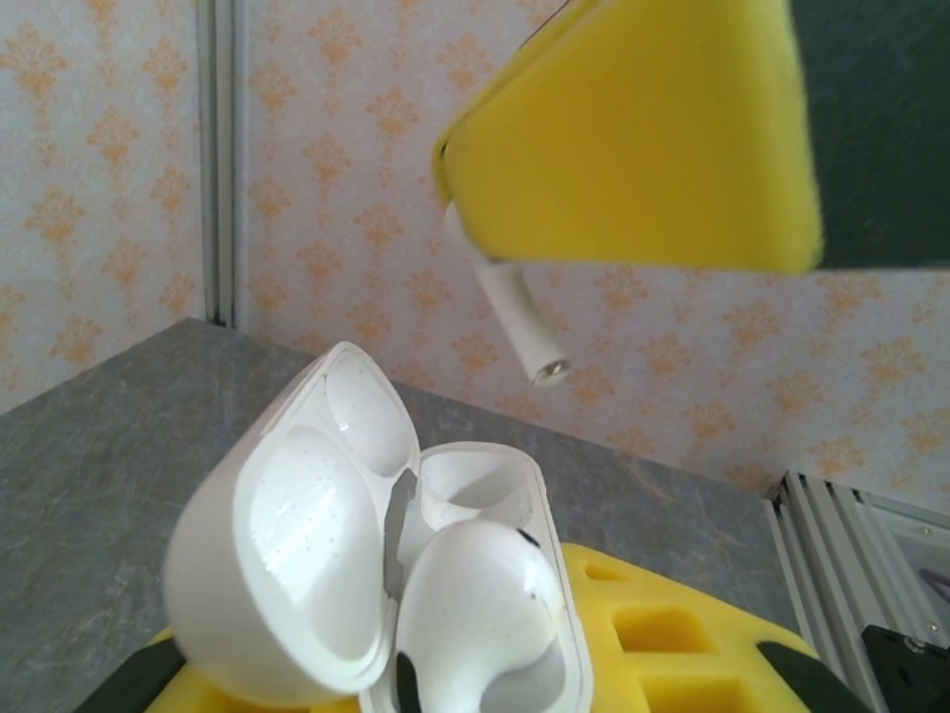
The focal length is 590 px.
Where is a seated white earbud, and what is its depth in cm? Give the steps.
Position in the image: (483, 612)
Opposite edges: (398, 616), (564, 616)
Apparent size = 564 - 398 = 166 px
Real size ≈ 1.5 cm
Distance from the camera = focal length × real size / apparent size = 590 × 1.5 / 166 = 5.3 cm
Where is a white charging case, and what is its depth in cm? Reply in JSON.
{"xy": [282, 612], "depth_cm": 4.7}
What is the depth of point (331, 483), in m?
0.06
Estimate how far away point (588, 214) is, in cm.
6.5
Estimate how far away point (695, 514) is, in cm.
57.2
